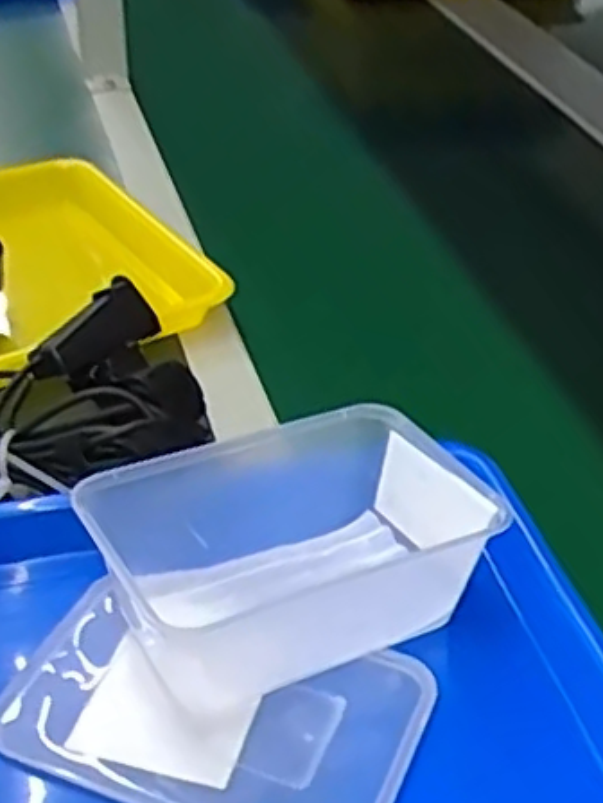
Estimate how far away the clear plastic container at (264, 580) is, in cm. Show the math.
Edges: (133, 634), (493, 493)
Real size ≈ 17.7 cm
Size in the image = √((493 − 133)² + (634 − 493)²) = 387 px
Focal length ≈ 1010 px
Distance = focal length × real size / size in the image = 1010 × 17.7 / 387 = 46.2 cm
